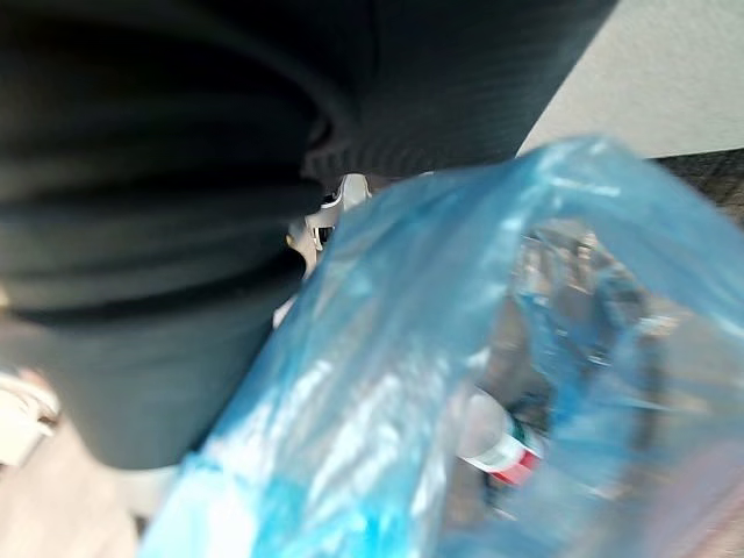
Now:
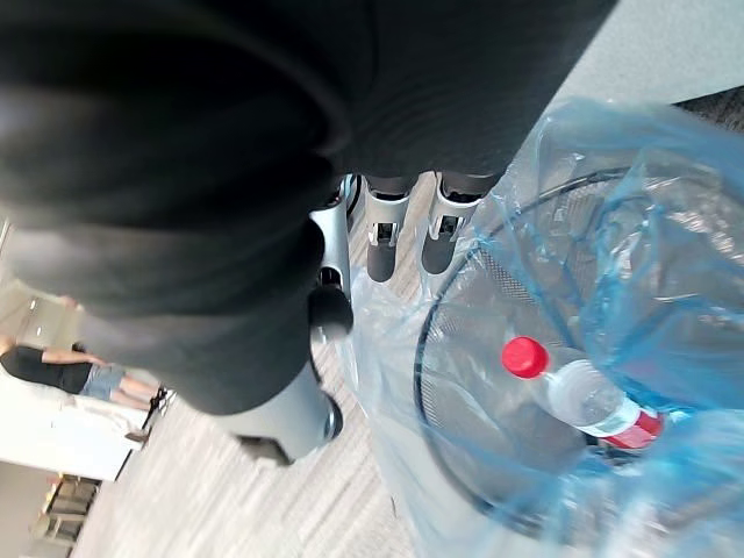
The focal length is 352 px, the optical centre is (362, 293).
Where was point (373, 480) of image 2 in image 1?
hidden
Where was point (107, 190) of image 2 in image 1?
on the gripper
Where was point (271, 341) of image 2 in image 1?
on the gripper
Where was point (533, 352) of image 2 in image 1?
hidden
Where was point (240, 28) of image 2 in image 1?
on the gripper
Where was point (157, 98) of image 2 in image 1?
on the gripper
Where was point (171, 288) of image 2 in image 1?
on the gripper
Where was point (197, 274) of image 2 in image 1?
on the gripper
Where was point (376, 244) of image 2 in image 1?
moved
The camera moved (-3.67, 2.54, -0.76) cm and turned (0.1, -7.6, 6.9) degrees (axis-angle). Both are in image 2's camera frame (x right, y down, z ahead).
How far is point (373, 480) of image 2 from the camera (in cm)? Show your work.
Same point in image 1: hidden, so can't triangulate
Estimated depth ~ 62.8 cm
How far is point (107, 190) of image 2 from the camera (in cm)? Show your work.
Same point in image 1: it moves with the camera, so can't triangulate
Estimated depth ~ 4.7 cm
